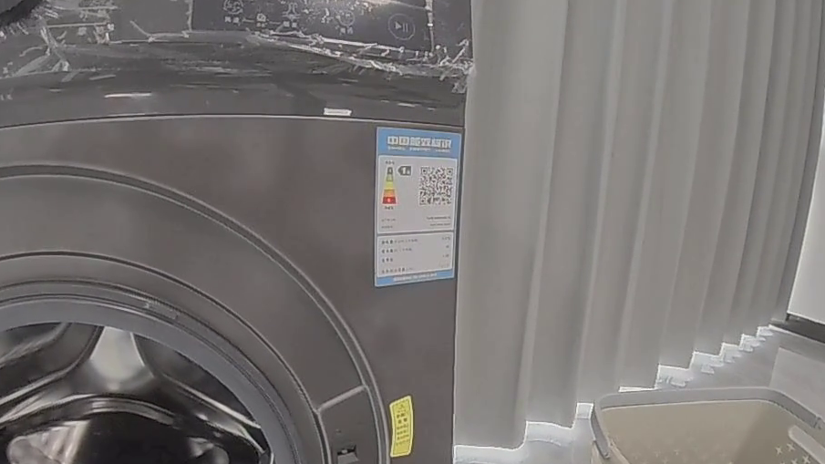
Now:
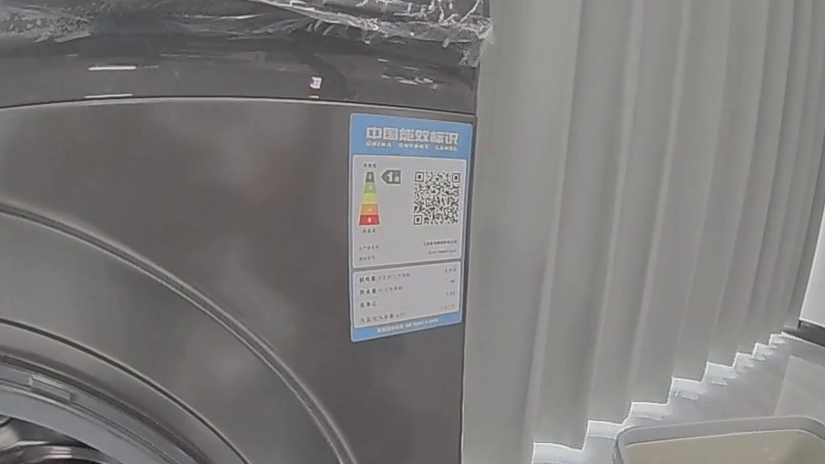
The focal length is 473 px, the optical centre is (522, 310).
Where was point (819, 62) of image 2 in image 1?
[802, 64]
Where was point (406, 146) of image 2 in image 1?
[414, 149]
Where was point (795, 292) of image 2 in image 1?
[782, 285]
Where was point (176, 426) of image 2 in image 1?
[246, 345]
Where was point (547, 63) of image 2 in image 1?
[535, 73]
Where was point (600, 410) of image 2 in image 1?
[588, 392]
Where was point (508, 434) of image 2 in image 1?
[501, 410]
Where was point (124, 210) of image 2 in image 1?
[225, 188]
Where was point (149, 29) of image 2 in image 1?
[246, 70]
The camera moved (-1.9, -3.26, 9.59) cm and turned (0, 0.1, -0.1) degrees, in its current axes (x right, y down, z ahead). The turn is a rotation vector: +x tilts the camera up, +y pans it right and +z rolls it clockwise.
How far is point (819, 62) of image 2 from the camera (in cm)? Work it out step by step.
Same point in image 1: (802, 64)
Lens distortion: too large to triangulate
Estimated depth ≈ 155.7 cm
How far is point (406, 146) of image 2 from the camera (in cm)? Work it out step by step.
Same point in image 1: (414, 149)
Lens distortion: small
With the camera's turn undone = (414, 149) rotated by (0, -0.1, 0.1) degrees = (413, 149)
Disparity in x = 413 - 406 = 7 px, too small to triangulate
Estimated depth ≈ 21.6 cm
